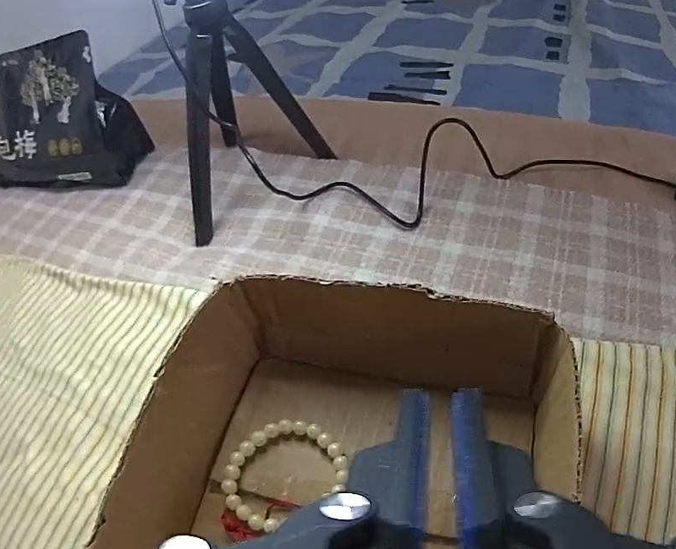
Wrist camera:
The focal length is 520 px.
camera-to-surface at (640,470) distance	21 cm
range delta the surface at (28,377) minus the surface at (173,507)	10 cm
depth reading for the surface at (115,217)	43 cm
